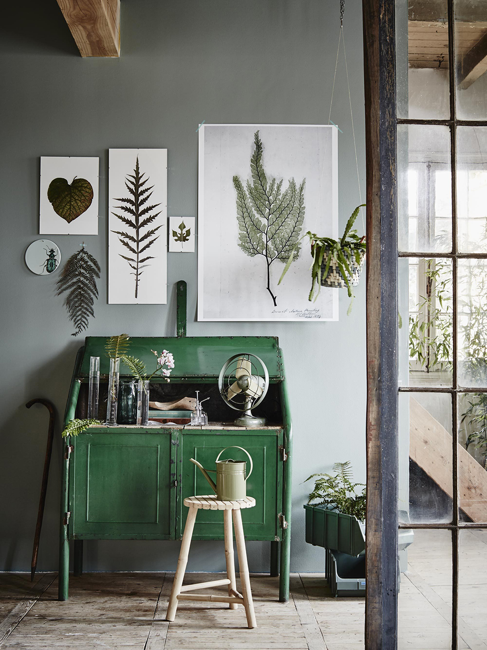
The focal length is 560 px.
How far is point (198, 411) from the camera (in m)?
3.074
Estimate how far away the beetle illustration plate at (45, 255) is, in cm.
344.7
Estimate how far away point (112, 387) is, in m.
3.107
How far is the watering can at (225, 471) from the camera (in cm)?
268.0
